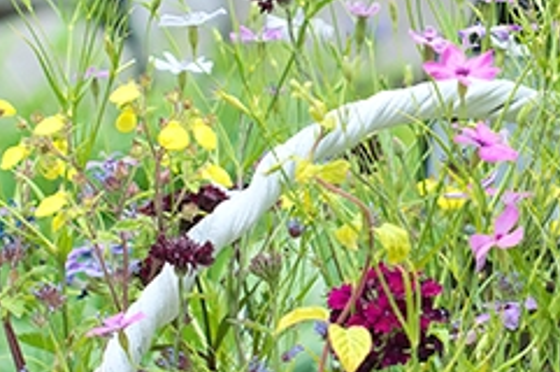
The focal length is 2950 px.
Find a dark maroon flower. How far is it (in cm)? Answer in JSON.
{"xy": [389, 315], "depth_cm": 139.0}
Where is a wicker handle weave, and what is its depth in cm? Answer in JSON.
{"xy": [142, 331], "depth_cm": 141.4}
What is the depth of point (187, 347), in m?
1.567
